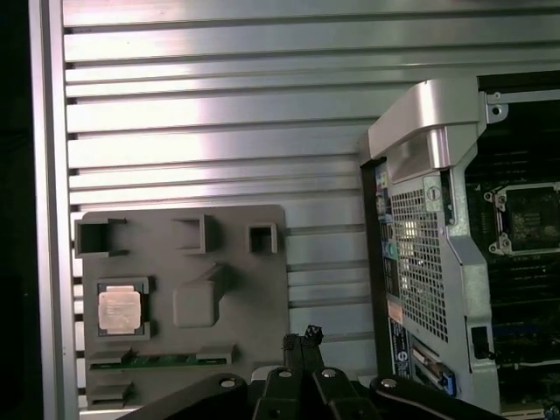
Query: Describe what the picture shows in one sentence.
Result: A robot gripper is above a slatted metal table holding a grey fixture with a processor and a green circuit board in it, next to an open computer case.
Query: Which one is less deep in the scene, the surface at column 24, row 238 or the surface at column 492, row 148?
Result: the surface at column 492, row 148
Query: Give me the range from the camera to the point at pixel column 166, row 359. Roughly is fine.
Result: approximately 14 inches
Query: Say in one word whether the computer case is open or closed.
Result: Open
Query: What distance is there between the point at pixel column 166, row 359 and the grey fixture at pixel column 233, row 255? Roughly is fine.
Result: approximately 5 inches
Query: Tell me the distance between the camera and the grey fixture at pixel column 233, row 255. Roughly is fine.
Result: approximately 15 inches
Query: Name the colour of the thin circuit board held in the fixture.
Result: Green
